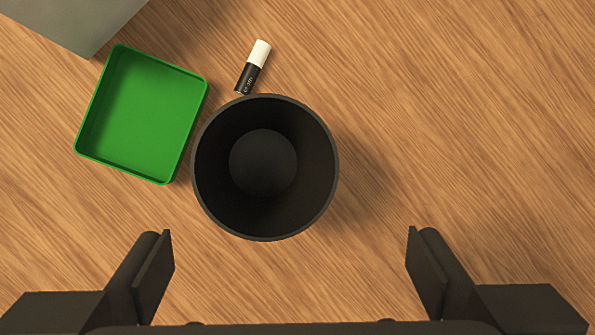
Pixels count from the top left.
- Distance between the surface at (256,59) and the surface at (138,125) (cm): 11.9 centimetres
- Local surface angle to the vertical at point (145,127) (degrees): 90 deg
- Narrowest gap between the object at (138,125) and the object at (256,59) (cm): 2.1 centimetres
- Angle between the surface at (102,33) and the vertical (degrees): 0 deg
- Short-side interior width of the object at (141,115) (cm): 8.0 centimetres
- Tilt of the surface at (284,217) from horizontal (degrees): 85 deg
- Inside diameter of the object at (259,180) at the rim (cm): 8.7 centimetres
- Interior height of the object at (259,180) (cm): 11.1 centimetres
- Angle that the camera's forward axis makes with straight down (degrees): 6 deg
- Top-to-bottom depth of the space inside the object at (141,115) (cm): 1.9 centimetres
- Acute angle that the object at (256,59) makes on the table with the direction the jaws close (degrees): 64 deg
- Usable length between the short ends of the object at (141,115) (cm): 9.6 centimetres
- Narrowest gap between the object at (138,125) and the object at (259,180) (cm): 3.1 centimetres
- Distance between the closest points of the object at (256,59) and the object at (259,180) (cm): 2.6 centimetres
